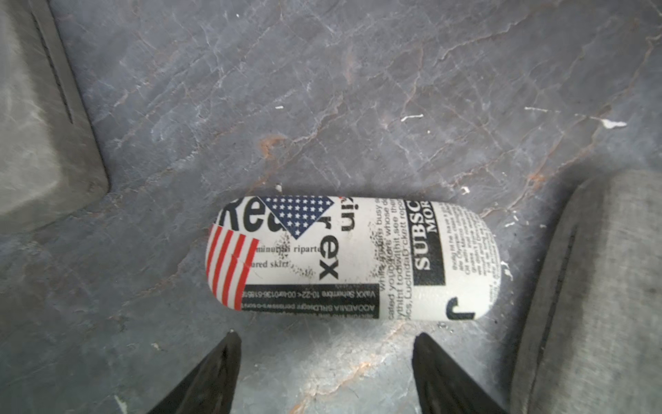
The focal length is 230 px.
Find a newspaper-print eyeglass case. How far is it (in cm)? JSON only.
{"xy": [351, 257], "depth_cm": 11.9}
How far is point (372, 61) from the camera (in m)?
0.162
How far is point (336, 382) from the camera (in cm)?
14.6
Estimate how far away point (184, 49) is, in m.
0.165
